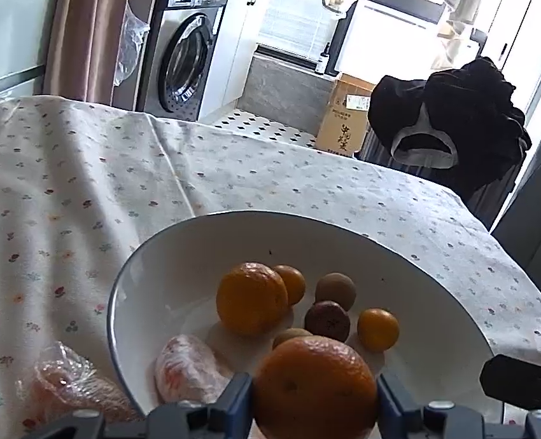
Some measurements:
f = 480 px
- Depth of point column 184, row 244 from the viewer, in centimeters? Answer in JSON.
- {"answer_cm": 26.0}
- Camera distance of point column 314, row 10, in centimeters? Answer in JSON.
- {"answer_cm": 258.2}
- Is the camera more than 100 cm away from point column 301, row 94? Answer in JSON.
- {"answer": true}
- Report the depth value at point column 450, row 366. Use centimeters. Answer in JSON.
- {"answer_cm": 24.0}
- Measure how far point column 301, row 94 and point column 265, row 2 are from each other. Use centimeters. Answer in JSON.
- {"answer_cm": 58.2}
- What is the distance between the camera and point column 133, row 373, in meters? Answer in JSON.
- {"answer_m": 0.173}
